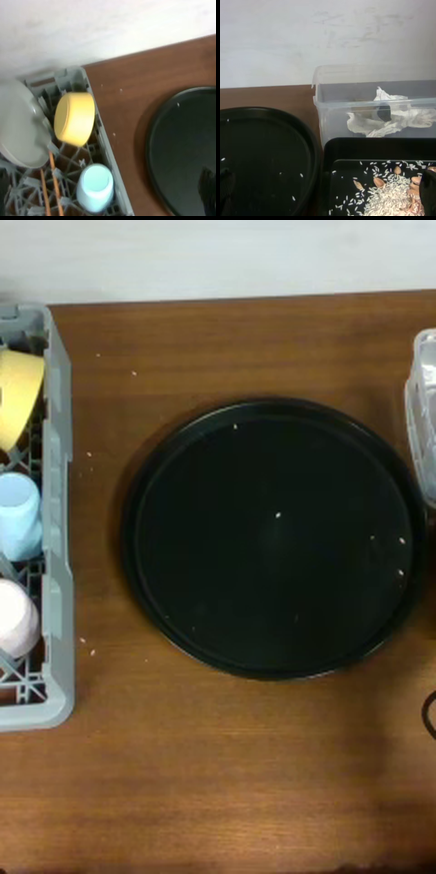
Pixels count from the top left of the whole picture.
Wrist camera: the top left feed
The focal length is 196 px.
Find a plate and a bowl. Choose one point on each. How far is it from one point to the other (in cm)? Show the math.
Plate: pixel (16, 122), depth: about 38.5 cm
Bowl: pixel (73, 117), depth: about 36.5 cm
Difference in the image plane: about 11.8 cm
Depth difference = 38.5 - 36.5 = 2.0 cm
Total distance = sqrt(difference in the image plane^2 + depth difference^2) = sqrt(11.8^2 + 2.0^2) = 12.0 cm
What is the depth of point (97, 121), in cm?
39.5
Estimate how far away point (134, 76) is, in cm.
56.0
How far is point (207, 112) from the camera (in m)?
0.498
